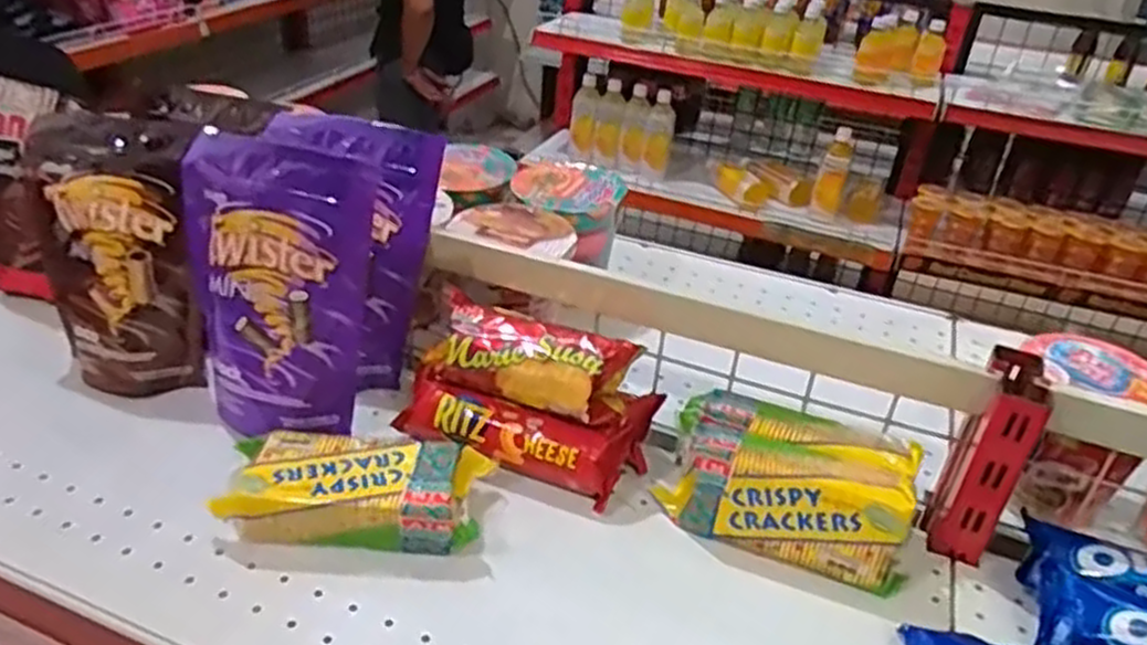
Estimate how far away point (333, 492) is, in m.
0.520
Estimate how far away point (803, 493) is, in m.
0.529
